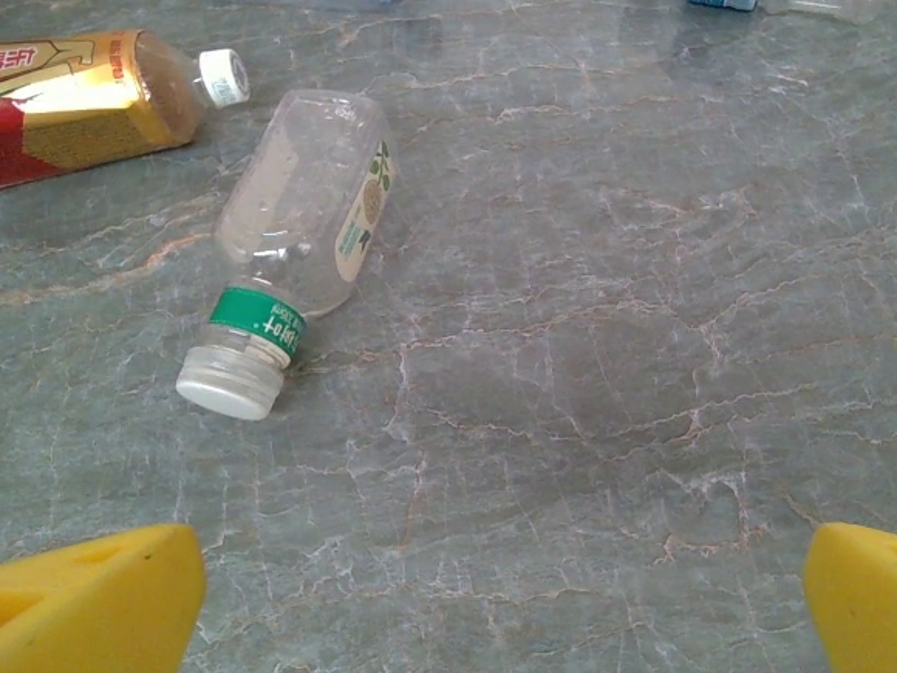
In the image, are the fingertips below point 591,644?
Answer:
no
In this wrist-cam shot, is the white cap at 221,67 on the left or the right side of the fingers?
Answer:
left
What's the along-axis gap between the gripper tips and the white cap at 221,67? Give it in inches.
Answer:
11.9
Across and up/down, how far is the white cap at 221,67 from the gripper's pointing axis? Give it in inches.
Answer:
left by 6.3, up by 2.2
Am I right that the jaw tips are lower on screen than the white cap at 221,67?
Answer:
yes
